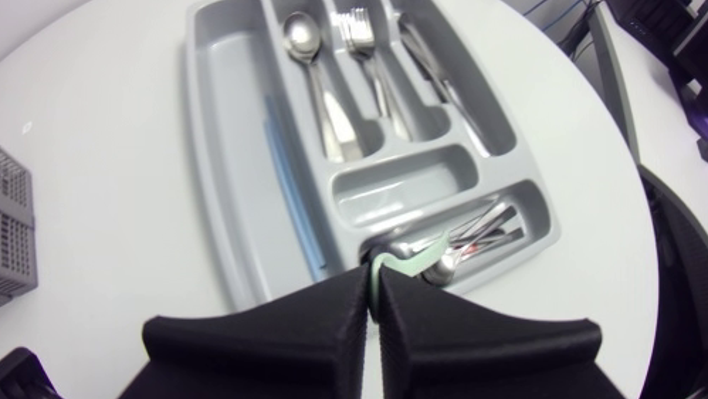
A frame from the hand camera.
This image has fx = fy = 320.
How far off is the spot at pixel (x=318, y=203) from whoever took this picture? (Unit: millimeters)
247 millimeters
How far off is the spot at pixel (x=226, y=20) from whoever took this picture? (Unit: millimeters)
308 millimeters
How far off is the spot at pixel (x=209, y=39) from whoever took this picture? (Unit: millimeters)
312 millimeters
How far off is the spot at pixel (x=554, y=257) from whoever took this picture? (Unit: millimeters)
288 millimeters
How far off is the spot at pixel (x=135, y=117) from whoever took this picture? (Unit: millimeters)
284 millimeters
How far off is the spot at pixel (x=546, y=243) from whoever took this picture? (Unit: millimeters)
257 millimeters
